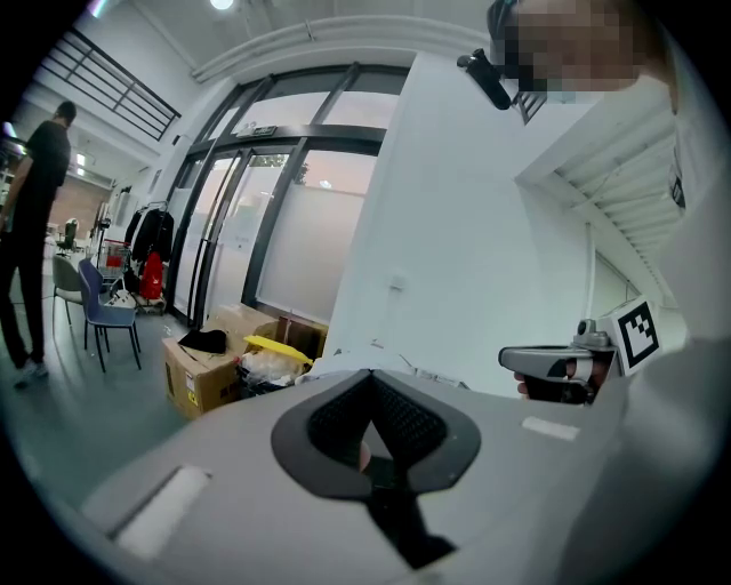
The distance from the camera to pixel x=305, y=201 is 148.6 cm.
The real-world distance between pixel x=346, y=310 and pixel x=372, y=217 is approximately 63.8 cm.
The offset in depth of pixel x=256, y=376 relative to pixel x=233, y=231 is -74.7 cm.
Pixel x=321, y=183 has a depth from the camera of 149.0 cm.
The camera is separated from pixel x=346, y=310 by 109.5 cm.
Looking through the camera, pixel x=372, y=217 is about 110.1 cm away.
